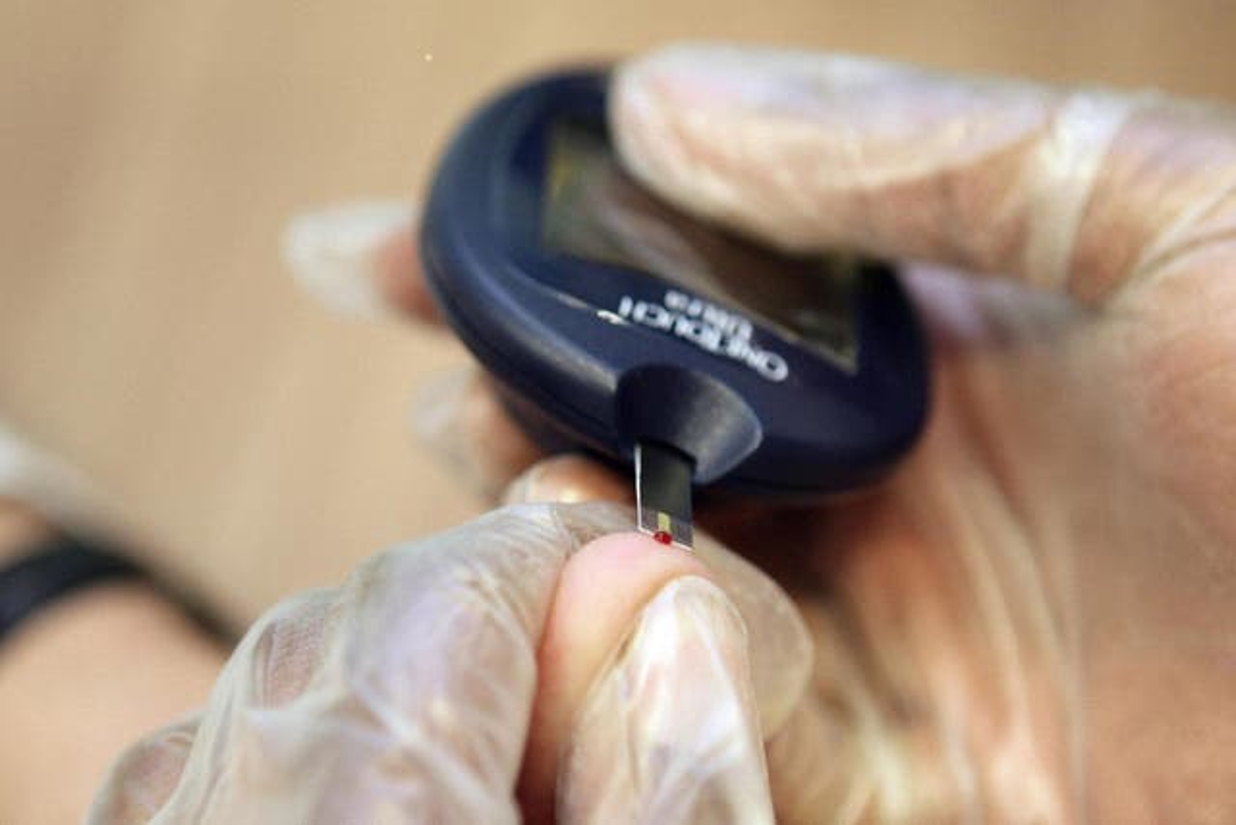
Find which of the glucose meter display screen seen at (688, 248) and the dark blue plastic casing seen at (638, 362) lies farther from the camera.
the glucose meter display screen
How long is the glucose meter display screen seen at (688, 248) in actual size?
43 mm
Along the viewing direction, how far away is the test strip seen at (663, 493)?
187 mm
